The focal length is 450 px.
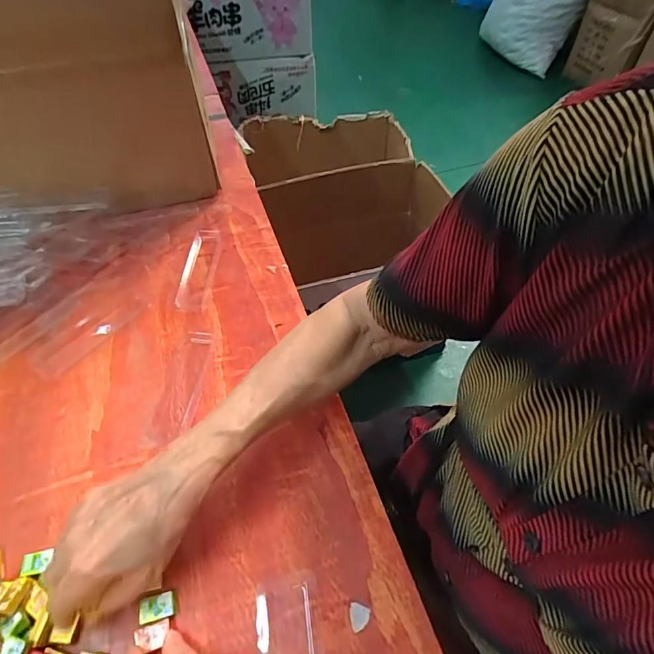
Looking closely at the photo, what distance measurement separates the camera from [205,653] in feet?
1.07

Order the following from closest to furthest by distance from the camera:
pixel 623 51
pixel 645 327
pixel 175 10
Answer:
1. pixel 645 327
2. pixel 175 10
3. pixel 623 51

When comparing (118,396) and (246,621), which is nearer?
(246,621)

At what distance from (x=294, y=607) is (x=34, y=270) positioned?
1.498ft

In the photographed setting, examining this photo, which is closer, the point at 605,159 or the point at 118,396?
the point at 605,159

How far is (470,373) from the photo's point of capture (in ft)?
1.12

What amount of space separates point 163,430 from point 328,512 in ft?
0.57

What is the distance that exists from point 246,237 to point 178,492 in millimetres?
365

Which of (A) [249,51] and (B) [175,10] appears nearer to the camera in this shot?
(B) [175,10]

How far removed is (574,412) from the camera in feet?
0.84

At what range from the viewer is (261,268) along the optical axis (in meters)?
0.56

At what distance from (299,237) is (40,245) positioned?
28.05 inches

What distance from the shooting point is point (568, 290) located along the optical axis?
241 mm

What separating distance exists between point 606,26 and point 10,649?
111.90 inches

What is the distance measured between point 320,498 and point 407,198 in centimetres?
103.7

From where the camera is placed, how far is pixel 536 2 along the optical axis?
2.24 meters

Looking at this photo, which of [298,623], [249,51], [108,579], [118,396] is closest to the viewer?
[108,579]

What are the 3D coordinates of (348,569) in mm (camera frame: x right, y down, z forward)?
(17, 193, 357)

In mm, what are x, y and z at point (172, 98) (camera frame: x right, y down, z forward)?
(-177, -261, 513)

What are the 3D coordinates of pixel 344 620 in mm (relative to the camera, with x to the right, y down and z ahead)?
(13, 221, 337)

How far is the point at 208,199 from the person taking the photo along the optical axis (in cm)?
62.9

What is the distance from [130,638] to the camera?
33.3 cm

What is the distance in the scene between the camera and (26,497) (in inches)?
15.49
